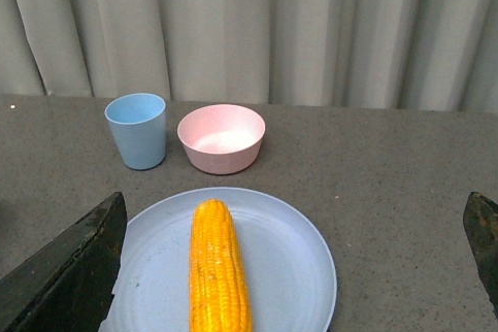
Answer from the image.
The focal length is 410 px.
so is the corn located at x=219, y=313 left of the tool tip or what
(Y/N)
Y
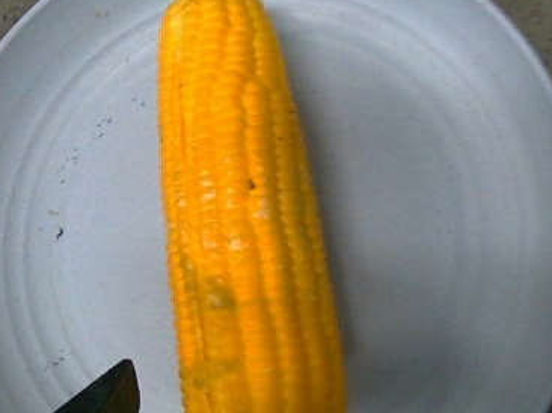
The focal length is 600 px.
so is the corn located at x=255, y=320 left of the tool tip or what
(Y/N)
Y
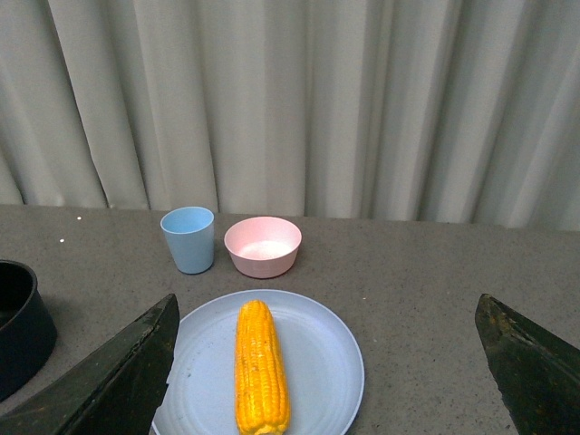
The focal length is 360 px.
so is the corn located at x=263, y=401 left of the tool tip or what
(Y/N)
Y
